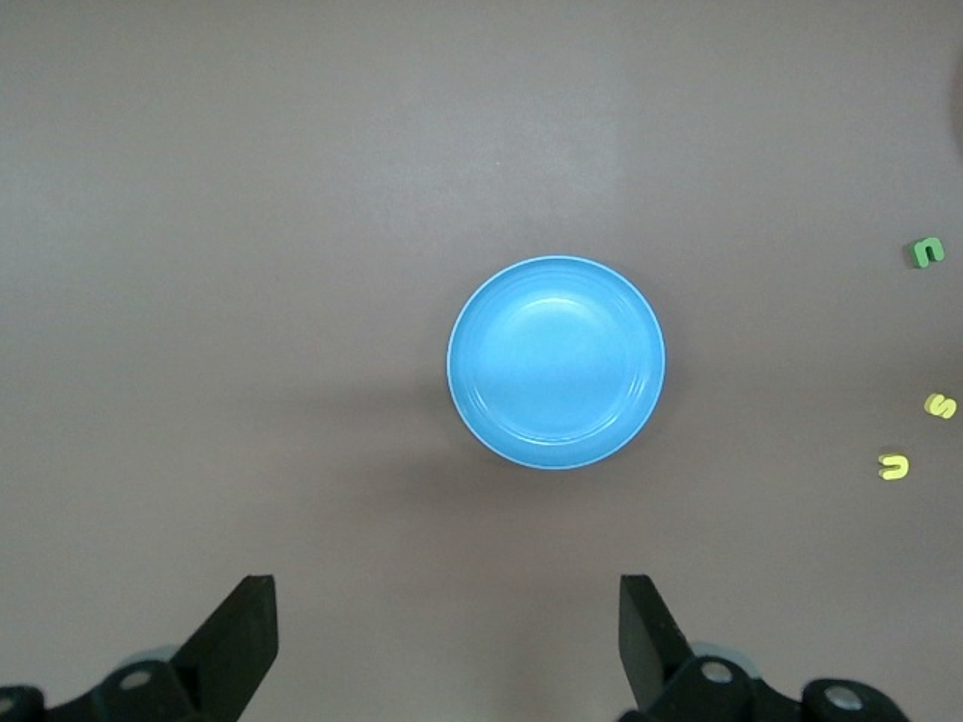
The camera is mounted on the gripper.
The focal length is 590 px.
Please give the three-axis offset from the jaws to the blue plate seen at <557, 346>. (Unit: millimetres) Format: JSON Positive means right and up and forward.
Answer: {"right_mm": 76, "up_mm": 48, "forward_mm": 385}
